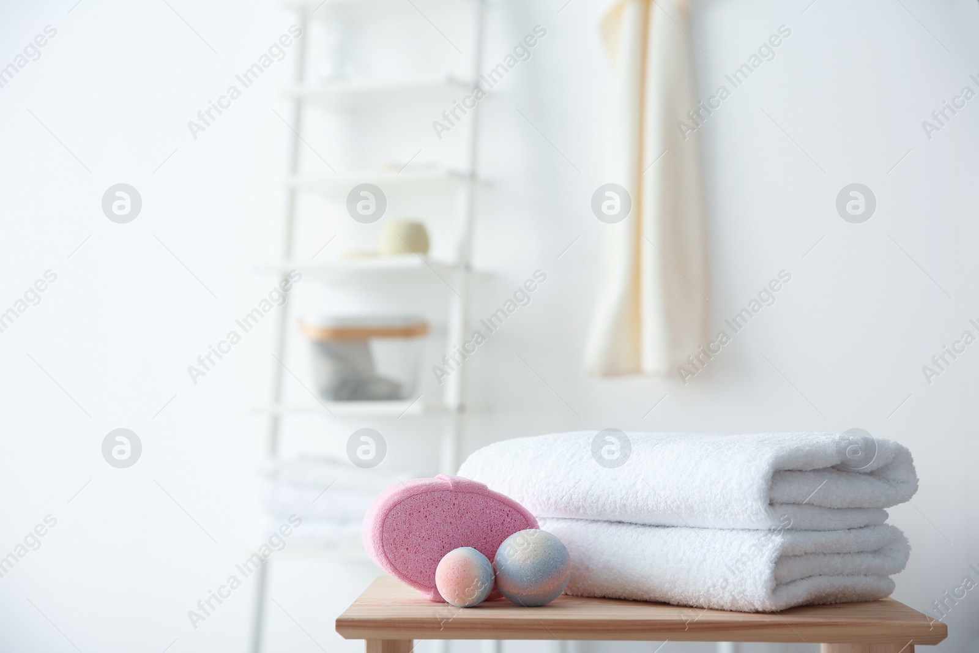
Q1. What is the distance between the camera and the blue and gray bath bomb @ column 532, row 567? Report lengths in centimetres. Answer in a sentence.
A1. Along the camera's viewing axis, the blue and gray bath bomb @ column 532, row 567 is 94.7 centimeters out.

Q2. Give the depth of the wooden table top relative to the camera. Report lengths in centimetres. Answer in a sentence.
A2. The distance from the camera to the wooden table top comes out to 91.7 centimeters.

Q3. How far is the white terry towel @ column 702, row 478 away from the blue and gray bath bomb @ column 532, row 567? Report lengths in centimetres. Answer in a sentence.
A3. distance from the white terry towel @ column 702, row 478 to the blue and gray bath bomb @ column 532, row 567 is roughly 14.4 centimeters

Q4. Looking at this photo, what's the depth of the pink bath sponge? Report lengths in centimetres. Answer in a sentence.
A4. From the lens, the pink bath sponge is about 98.0 centimeters away.

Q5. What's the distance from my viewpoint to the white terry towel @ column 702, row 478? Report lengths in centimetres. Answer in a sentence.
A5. The z-distance from the camera to the white terry towel @ column 702, row 478 is 96.5 centimeters.

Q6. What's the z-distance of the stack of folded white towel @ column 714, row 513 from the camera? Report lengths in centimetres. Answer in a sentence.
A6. The distance from the camera to the stack of folded white towel @ column 714, row 513 comes out to 95.9 centimeters.

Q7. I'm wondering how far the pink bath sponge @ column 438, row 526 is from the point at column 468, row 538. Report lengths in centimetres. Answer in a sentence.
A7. Taking depth into account, the point at column 468, row 538 and the pink bath sponge @ column 438, row 526 are 2.6 centimeters apart.

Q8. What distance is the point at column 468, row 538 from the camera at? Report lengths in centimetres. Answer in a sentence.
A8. The distance between the lens and the point at column 468, row 538 is 98.7 centimeters.

